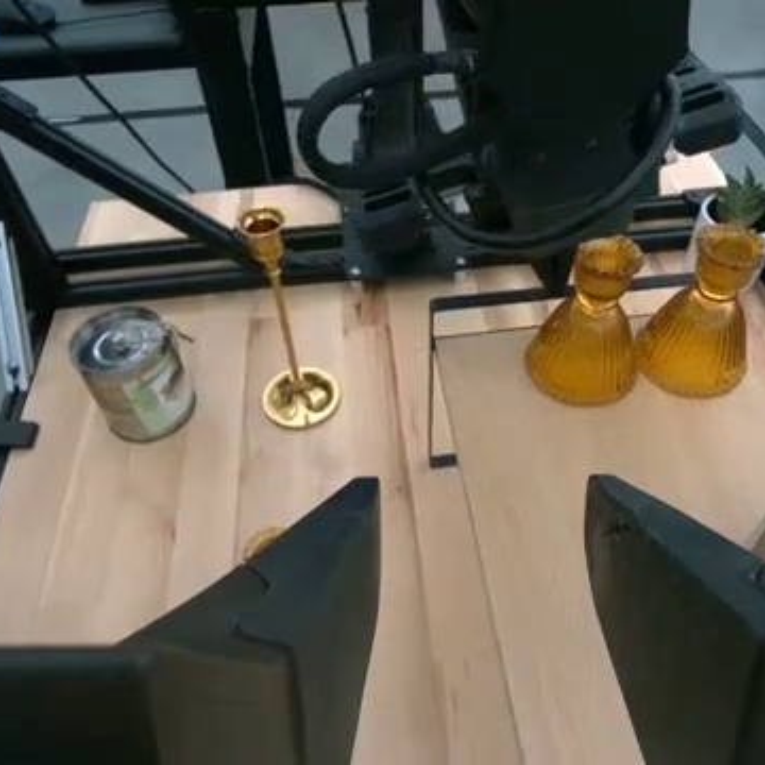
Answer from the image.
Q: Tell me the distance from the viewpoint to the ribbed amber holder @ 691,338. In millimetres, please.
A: 414 mm.
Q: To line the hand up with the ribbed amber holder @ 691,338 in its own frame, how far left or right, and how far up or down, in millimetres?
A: 150 mm to the right, then 63 mm down.
